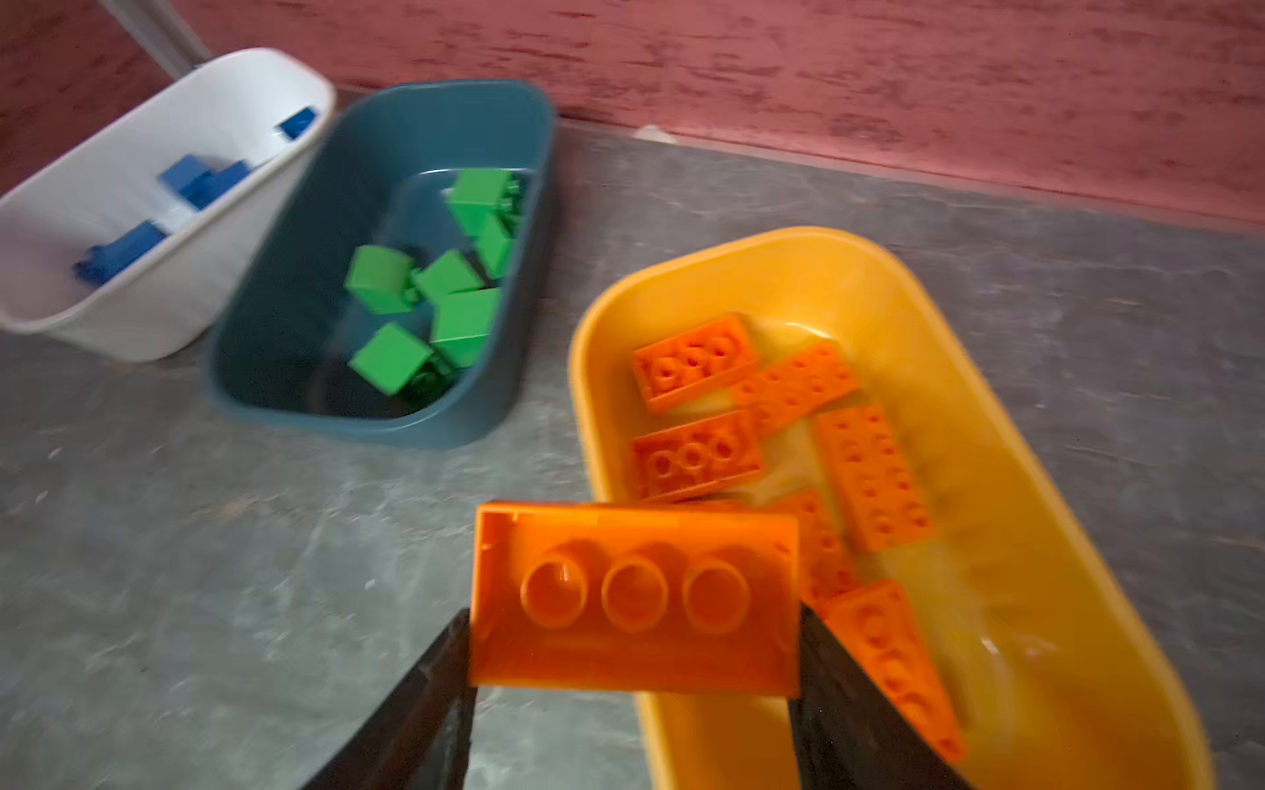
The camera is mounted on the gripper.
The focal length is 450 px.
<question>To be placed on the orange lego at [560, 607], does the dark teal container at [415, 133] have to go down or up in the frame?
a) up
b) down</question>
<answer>b</answer>
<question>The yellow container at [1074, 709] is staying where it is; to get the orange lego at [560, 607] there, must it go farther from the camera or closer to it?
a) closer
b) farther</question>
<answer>b</answer>
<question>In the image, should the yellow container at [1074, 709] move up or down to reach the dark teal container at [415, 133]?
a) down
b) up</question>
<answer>b</answer>
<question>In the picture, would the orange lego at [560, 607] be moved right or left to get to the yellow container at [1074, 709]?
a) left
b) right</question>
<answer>b</answer>
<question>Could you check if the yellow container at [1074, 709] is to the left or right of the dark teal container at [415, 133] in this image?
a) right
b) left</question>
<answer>a</answer>
